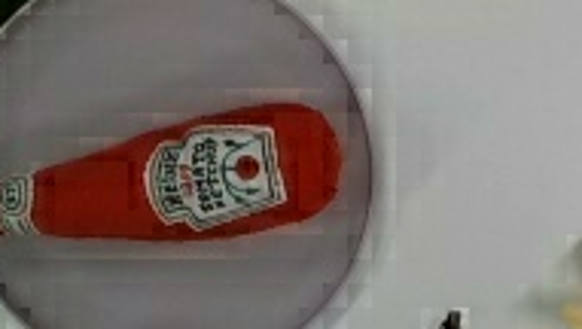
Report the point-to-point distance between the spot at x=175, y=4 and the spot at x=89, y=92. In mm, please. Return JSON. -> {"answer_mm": 75}
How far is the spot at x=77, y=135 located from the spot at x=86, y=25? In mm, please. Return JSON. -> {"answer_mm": 66}
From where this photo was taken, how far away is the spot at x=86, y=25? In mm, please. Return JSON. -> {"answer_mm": 594}
